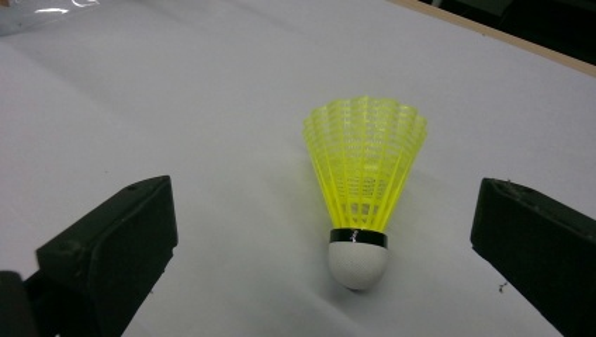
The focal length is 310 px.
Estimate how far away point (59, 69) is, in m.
0.22
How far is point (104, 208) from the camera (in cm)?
6.8
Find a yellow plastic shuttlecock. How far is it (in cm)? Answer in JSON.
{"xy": [364, 131], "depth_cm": 13.8}
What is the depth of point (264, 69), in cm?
24.5
